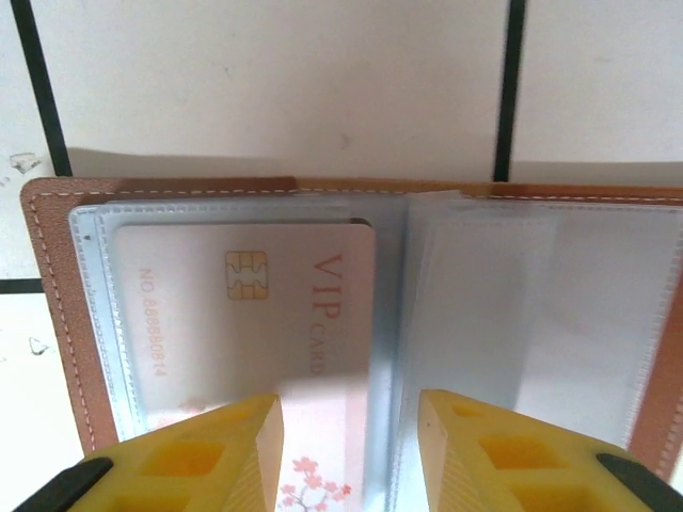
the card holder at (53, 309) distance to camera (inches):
3.9
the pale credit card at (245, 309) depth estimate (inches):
3.7
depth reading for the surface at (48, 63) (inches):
3.5
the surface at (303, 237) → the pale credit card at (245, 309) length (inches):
0.8
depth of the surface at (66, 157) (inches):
3.7
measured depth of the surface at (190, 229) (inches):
3.5
